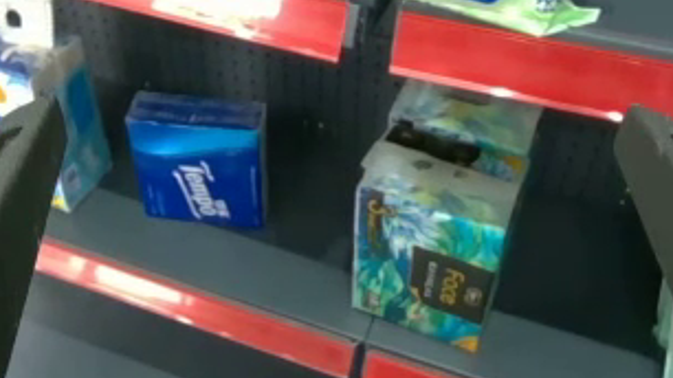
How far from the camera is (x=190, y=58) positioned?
3.258 feet

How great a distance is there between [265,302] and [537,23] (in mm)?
472

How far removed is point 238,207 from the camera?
2.765 feet

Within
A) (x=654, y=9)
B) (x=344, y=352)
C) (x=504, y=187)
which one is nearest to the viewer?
(x=654, y=9)

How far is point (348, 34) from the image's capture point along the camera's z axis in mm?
457

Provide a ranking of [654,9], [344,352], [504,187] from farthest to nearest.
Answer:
[344,352]
[504,187]
[654,9]

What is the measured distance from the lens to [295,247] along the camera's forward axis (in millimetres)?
847

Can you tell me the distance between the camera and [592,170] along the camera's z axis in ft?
2.91

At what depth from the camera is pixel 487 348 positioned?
0.75 meters

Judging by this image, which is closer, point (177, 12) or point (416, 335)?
point (177, 12)

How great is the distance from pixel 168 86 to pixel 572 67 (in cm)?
72.9

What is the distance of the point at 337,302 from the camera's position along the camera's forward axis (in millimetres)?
792

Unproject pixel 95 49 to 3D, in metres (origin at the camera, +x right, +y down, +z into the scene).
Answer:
(-0.362, -0.209, 1.048)

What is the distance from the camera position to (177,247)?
2.786ft

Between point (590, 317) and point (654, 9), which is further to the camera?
point (590, 317)

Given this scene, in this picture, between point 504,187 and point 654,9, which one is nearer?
point 654,9

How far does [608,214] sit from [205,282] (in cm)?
48.7

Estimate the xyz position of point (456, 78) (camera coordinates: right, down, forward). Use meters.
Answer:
(0.075, -0.070, 0.457)

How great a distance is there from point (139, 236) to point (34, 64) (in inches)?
9.33

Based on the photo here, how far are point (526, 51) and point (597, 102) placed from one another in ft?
0.17

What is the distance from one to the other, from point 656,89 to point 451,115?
0.27 m

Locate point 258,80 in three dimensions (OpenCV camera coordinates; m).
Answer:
(-0.108, -0.149, 0.972)

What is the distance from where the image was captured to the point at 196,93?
1028mm
